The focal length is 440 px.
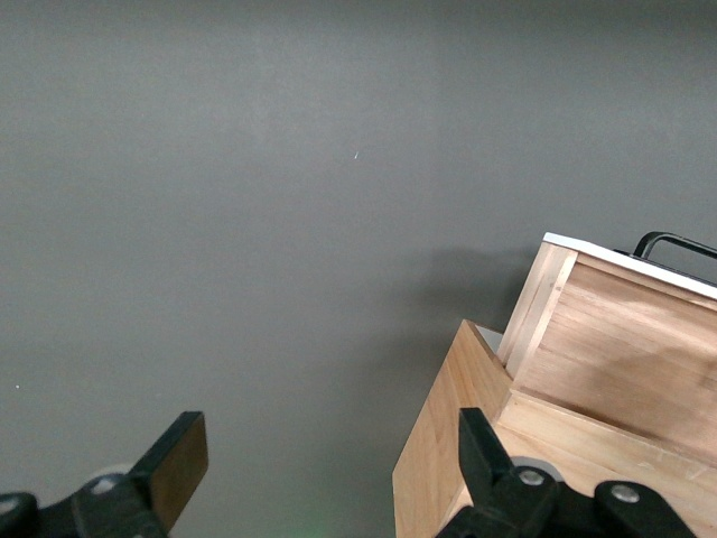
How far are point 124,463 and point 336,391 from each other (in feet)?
1.115

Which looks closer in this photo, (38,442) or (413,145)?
(413,145)

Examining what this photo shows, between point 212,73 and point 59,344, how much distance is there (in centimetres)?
42.5

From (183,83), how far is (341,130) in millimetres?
199

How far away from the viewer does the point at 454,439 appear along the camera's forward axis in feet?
1.488

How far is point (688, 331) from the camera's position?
44.5cm

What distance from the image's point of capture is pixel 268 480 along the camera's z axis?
640 mm

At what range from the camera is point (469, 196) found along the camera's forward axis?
54.3cm

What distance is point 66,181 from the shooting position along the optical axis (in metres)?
0.552

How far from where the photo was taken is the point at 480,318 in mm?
577

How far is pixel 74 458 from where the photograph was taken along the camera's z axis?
0.641 meters

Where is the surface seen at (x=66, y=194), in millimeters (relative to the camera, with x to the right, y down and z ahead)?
(-381, -102, 556)

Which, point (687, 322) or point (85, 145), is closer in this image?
point (687, 322)

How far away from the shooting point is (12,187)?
55.6cm

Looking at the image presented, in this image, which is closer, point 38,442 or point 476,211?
point 476,211

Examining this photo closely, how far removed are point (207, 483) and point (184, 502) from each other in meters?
0.591

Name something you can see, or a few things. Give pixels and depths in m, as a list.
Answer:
- drawer (627, 348): 0.456 m
- cabinet (448, 447): 0.462 m

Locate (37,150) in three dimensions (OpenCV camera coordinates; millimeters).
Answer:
(-411, -156, 545)
